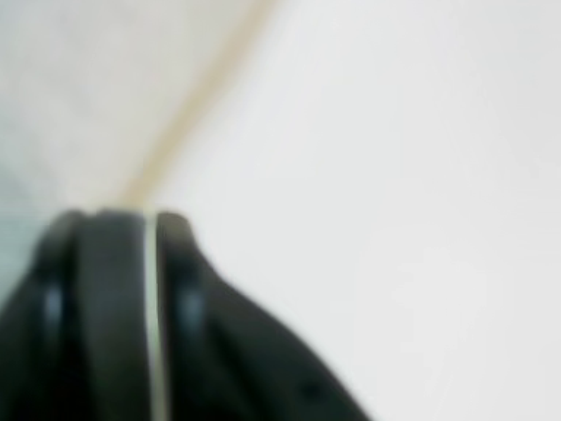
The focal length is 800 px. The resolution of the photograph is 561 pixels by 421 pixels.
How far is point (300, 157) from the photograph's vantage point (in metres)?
0.198

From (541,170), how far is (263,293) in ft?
0.277

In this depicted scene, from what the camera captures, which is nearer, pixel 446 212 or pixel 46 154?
pixel 46 154

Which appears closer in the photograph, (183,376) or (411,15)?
(183,376)

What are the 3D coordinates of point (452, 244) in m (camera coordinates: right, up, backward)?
(0.042, -0.010, -0.213)

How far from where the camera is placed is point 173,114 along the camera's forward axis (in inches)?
7.19

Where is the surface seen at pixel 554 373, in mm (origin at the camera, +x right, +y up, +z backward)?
(72, -44, -224)

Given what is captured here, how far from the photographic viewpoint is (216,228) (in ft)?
0.612

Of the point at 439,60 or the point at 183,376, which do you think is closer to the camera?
the point at 183,376

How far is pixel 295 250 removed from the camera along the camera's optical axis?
0.195 metres

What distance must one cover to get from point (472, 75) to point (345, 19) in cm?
3.7

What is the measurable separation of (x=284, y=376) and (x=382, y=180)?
0.126m

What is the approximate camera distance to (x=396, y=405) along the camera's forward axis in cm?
20.3

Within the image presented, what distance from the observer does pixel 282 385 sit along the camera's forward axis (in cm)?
8.4

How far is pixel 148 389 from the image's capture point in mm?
92

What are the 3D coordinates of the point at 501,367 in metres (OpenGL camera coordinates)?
(0.057, -0.042, -0.217)

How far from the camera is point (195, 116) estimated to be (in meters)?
0.187

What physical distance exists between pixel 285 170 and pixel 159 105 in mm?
34

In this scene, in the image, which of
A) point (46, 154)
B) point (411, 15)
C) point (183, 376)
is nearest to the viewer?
point (183, 376)

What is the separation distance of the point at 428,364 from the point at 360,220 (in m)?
0.041

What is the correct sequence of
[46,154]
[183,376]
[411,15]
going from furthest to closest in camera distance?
[411,15], [46,154], [183,376]

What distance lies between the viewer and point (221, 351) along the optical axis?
92 mm

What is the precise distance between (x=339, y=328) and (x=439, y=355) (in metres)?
0.029
